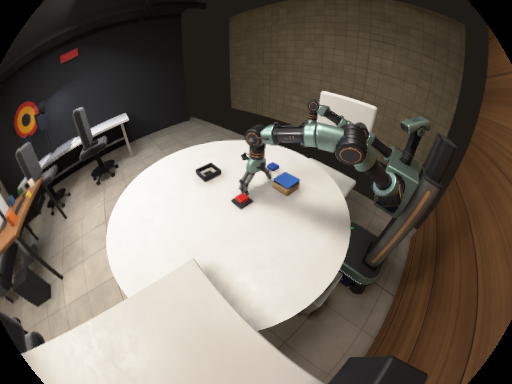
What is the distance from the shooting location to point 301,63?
2.720m

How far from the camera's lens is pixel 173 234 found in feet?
1.809

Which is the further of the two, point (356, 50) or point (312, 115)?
point (356, 50)

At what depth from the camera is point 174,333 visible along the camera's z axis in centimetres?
27.0

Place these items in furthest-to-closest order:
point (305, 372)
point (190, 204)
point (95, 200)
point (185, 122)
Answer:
point (185, 122), point (95, 200), point (190, 204), point (305, 372)

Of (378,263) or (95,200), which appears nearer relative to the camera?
(378,263)

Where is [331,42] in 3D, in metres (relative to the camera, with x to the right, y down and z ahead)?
(1.352, -2.678, 2.046)

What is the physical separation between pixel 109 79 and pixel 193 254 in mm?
4185

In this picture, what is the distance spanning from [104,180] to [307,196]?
3083 mm

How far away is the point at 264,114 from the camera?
4.178 metres

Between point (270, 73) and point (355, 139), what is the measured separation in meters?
3.975

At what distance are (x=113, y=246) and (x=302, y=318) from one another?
1.150 m

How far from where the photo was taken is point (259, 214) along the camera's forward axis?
0.633m

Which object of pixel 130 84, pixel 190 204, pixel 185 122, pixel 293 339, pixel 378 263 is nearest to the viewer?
pixel 190 204

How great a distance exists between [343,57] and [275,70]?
1.636 metres

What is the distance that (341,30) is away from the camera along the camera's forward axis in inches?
69.65

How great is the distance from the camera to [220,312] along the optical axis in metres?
0.326

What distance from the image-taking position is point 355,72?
209.8 cm

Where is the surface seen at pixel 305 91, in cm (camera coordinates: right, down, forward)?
(101.8, -206.7, 302.8)

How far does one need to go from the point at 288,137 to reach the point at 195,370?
2.182ft

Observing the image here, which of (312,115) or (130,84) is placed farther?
(130,84)

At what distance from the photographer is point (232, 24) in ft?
10.346

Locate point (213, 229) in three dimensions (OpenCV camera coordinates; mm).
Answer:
(-148, 130, 577)
